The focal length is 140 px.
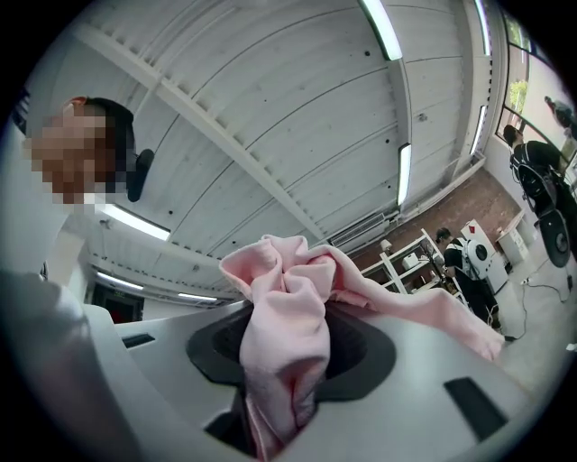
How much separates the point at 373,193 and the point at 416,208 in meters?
1.48

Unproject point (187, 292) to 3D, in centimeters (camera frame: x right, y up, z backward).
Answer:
(-334.9, -188.5, -349.6)

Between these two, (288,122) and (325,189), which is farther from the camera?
(325,189)

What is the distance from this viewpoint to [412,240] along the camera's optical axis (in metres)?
2.80

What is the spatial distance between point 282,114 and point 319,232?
2217 millimetres

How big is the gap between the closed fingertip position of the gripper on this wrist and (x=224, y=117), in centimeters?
165.2

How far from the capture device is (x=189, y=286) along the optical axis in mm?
3663

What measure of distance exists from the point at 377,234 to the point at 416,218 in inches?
48.49

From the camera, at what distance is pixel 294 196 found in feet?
6.84

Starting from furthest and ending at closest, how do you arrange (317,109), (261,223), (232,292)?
(232,292)
(261,223)
(317,109)

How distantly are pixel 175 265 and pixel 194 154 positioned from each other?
278.0 centimetres

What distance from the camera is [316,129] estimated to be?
1.35m

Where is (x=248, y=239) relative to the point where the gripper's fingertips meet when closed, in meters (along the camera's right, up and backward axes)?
(-0.867, -0.069, -2.517)

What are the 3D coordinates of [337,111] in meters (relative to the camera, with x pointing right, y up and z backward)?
(0.515, 1.396, -1.210)

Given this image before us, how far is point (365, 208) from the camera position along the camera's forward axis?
9.248 ft

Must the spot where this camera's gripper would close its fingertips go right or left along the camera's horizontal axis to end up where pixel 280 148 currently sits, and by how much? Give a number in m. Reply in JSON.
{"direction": "left", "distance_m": 0.131}

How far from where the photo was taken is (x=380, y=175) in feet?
6.97

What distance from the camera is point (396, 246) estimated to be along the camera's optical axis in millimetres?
2997

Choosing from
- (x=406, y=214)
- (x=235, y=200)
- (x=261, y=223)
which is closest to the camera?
(x=235, y=200)

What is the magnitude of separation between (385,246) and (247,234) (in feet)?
9.45

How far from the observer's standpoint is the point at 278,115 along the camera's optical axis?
1.15 metres

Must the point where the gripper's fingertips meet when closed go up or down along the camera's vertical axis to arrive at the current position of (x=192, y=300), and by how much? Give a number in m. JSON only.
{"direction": "down", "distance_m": 2.505}

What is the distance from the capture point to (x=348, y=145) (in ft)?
5.22

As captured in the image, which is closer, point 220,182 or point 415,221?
point 220,182

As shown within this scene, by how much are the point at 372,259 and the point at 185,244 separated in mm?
4277

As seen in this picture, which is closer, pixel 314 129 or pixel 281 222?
pixel 314 129

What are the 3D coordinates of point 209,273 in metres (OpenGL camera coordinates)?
(-2.270, -1.107, -3.322)
